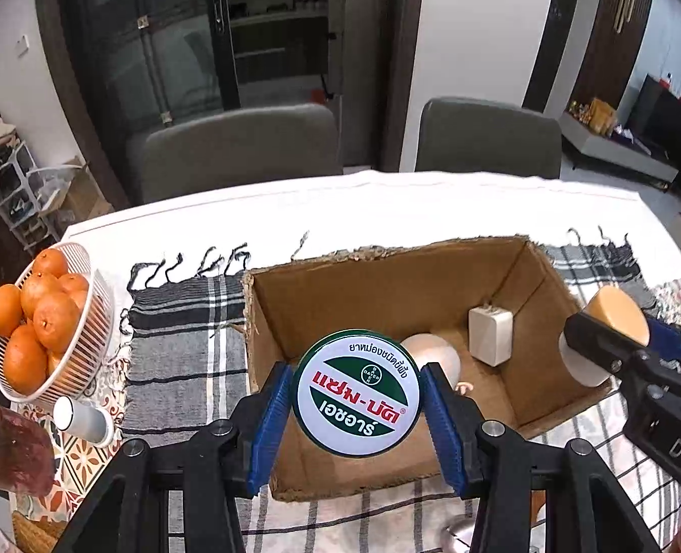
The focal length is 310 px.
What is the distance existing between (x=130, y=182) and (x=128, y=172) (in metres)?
0.063

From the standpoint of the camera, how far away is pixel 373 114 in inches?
56.82

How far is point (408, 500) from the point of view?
234 millimetres

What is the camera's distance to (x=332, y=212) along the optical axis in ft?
1.502

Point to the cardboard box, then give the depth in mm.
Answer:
(400, 312), 279 mm

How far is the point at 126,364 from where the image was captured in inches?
12.33

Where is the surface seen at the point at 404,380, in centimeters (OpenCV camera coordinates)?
(2.3, 3.7, 10.5)

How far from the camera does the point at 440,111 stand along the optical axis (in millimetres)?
508

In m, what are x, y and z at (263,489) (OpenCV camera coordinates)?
(-0.076, 0.201, 0.239)

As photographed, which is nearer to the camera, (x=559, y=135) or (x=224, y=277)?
(x=224, y=277)

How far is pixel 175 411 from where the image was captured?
0.283m

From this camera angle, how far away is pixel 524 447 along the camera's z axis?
0.203 ft

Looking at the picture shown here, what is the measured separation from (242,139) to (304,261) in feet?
1.218

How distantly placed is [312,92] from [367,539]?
86.36 inches

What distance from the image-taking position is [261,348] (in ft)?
0.641

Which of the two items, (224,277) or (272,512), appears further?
(224,277)

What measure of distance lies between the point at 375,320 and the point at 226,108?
1.320 m

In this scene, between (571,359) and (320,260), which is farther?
(320,260)
